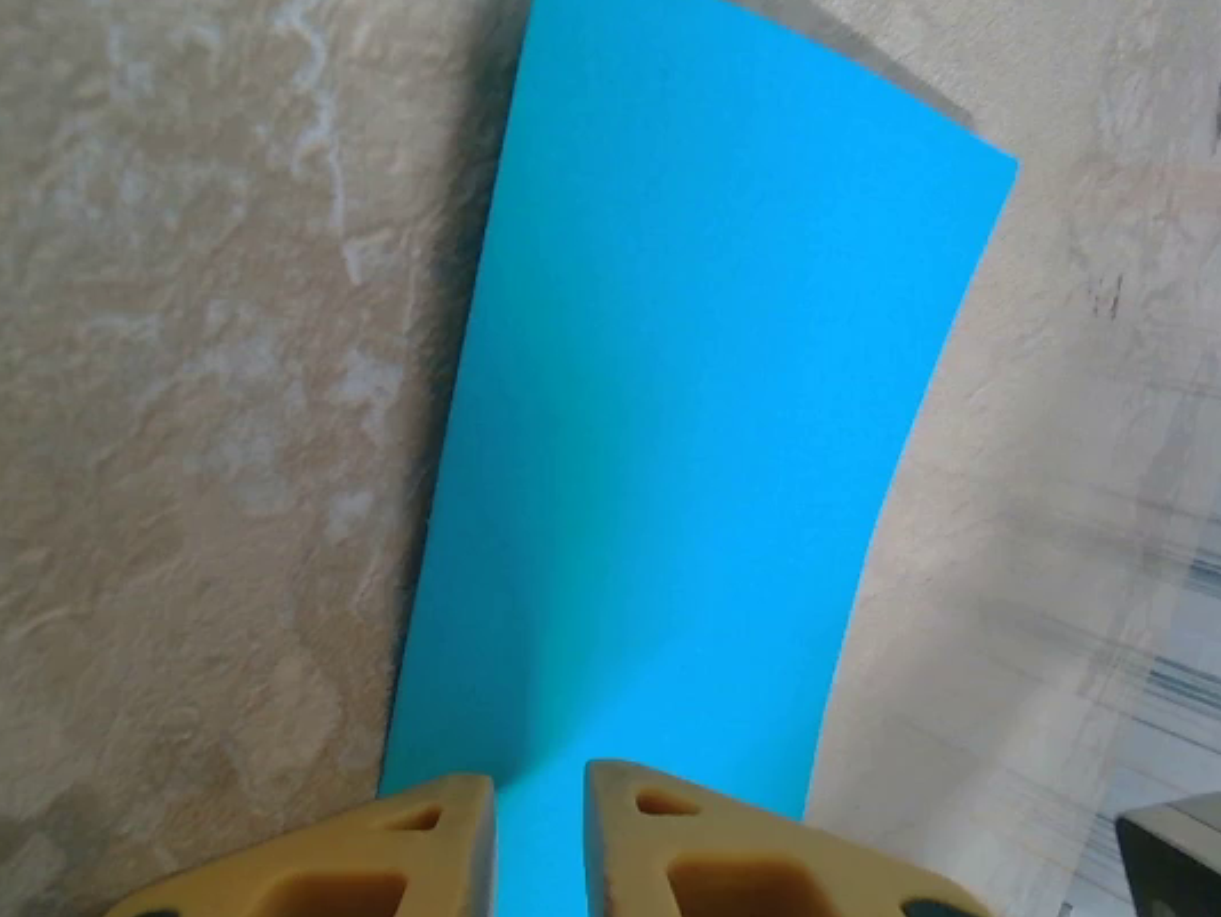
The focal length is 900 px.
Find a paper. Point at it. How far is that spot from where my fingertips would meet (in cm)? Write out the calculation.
Where the fingertips would meet: pixel (529, 802), depth ≈ 9.4 cm
Paper: pixel (737, 236), depth ≈ 9.2 cm
Forward = object depth - fingertip depth = 9.2 - 9.4 = -0.2 cm
Right of the fingertips ≈ 2.2 cm
Down from the fingertips ≈ -5.9 cm
Total distance = sqrt(forward^2 + right^2 + down^2) = sqrt((-0.2)^2 + 2.2^2 + (-5.9)^2) = 6.3 cm
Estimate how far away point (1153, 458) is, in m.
0.321
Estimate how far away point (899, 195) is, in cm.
11.3
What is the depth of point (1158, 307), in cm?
25.1
